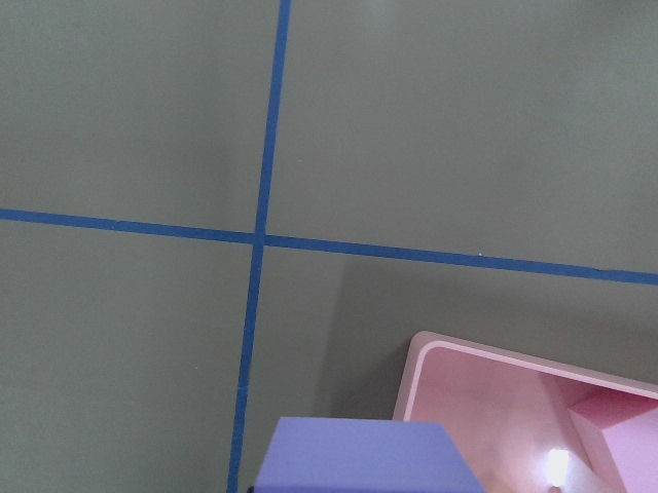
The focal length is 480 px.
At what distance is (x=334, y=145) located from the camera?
1.430 feet

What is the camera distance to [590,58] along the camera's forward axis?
1.394ft

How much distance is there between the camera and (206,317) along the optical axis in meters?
0.441

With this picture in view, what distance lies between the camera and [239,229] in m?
0.440

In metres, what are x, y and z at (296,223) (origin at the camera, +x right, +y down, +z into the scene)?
(-0.030, -0.023, 0.437)

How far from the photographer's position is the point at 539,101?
1.401 feet

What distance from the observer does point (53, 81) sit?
448mm

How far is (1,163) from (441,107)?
0.415 m

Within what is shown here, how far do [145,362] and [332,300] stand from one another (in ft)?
0.603

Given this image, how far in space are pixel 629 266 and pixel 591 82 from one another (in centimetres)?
16.8

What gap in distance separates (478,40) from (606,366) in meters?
0.314

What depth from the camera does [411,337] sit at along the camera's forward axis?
0.432 m

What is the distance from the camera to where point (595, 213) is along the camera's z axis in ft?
1.394

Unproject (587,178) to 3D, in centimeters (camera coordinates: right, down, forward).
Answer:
(23.1, -6.3, 42.5)

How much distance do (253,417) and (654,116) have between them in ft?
1.481

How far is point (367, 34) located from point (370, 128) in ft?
0.283

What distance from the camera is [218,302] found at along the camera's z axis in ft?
1.446

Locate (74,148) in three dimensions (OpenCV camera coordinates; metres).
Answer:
(-0.239, -0.094, 0.447)
